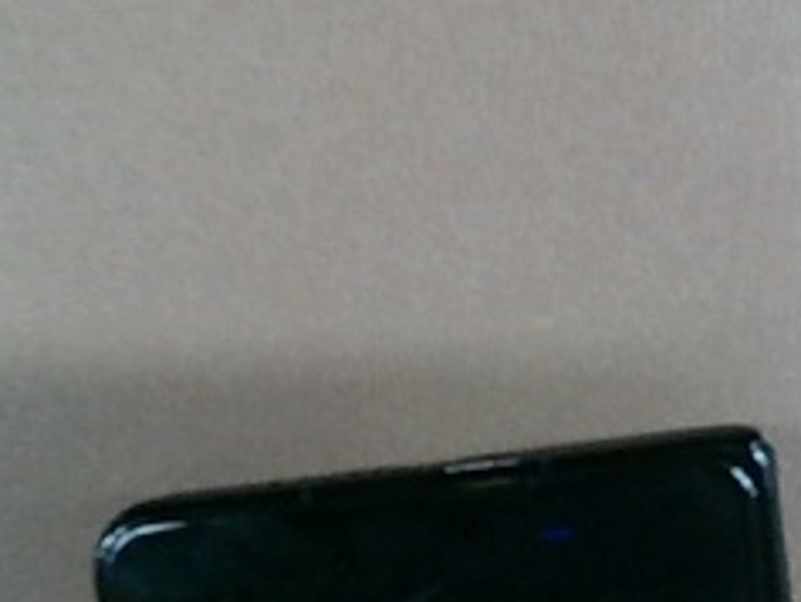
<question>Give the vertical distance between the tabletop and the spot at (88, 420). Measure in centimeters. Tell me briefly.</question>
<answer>It's 0.0 centimetres up.</answer>
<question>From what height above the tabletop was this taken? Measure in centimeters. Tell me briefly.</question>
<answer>The camera is at 14.0 centimetres.</answer>
